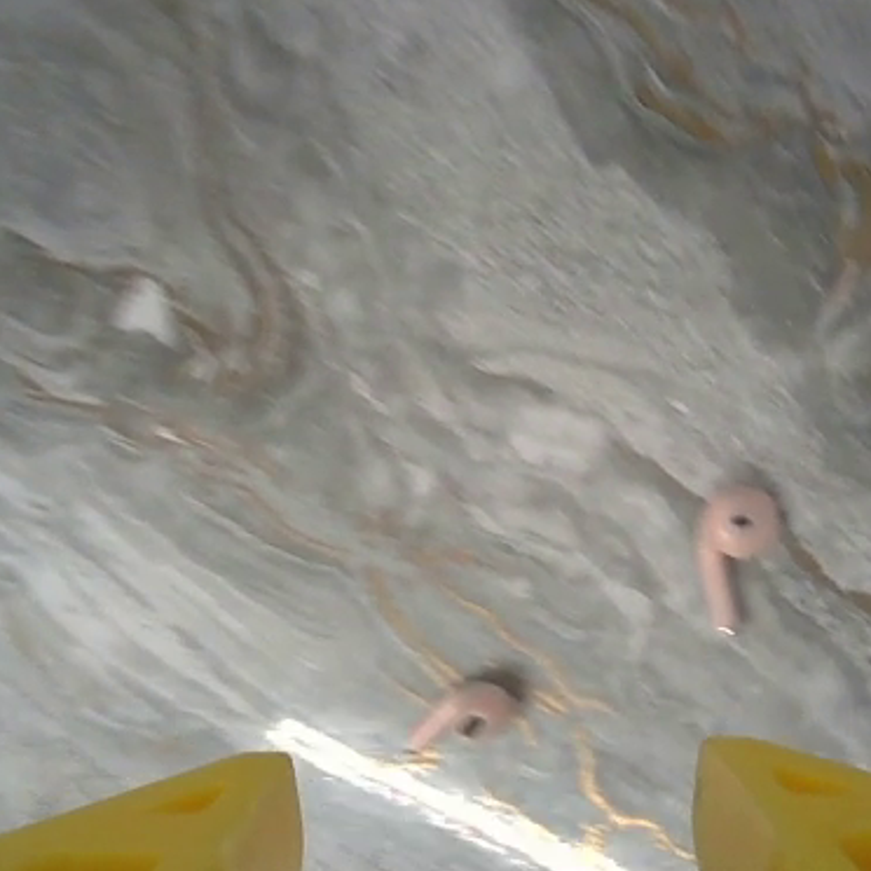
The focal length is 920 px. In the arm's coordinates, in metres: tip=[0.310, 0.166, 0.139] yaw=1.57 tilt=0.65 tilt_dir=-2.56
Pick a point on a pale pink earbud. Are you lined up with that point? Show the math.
Pale pink earbud: pixel (741, 527)
Spot straight below the gripper: (704, 636)
Gap right in the picture ~ 0.010 m
Gap up in the picture ~ 0.024 m
Picture right, in the arm's axes = (cos(yaw), sin(yaw)) = (cos(1.57), sin(1.57)) = (0.001, 1.000)
Picture up, in the arm's axes = (-sin(yaw), cos(yaw)) = (-1.000, 0.001)
Move = gap right * picture right + gap up * picture up = 0.010 * (0.001, 1.000) + 0.024 * (-1.000, 0.001) = (-0.024, 0.010) m
Target = tip + move = (0.310, 0.166) + (-0.024, 0.010) = (0.286, 0.176) m
Length of the move = sqrt((-0.024)**2 + 0.010**2) = 0.026 m
Lined up (within 0.02 m)? 0.026 >= 0.02, so no
